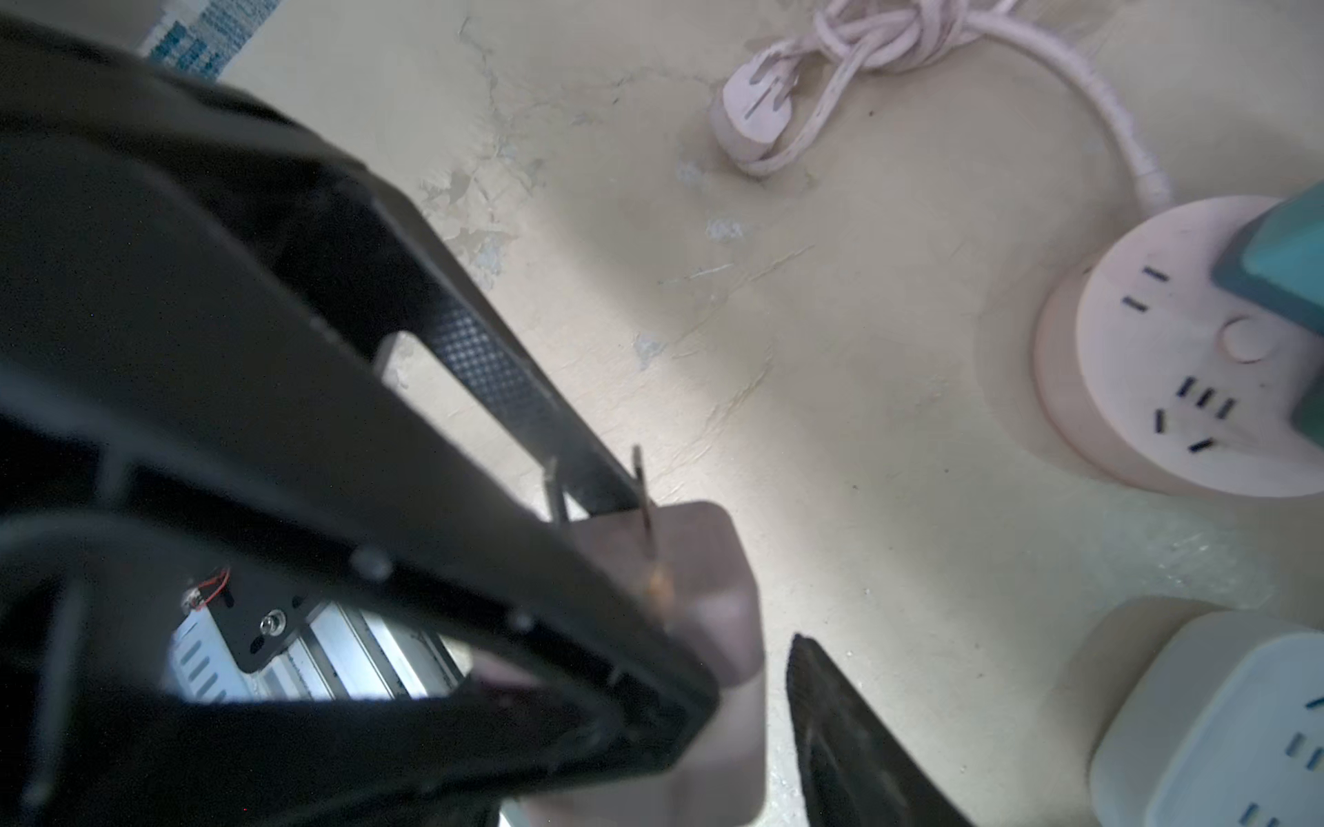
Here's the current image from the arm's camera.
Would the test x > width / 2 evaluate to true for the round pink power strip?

Yes

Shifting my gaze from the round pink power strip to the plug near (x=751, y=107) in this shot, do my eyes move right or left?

Left

